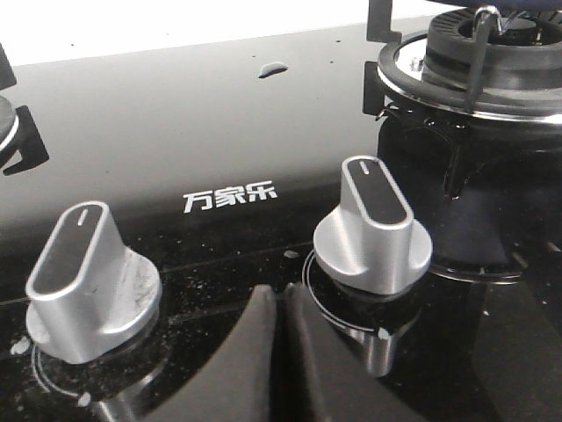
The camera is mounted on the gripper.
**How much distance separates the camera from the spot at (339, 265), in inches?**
6.0 inches.

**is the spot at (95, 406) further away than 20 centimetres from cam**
Nope.

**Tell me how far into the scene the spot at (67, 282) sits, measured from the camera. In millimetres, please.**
125 millimetres.

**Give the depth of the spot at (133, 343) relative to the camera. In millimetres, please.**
145 millimetres.

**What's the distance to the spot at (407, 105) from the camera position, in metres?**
0.292 metres.

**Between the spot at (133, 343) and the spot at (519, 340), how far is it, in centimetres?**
12.8 centimetres.

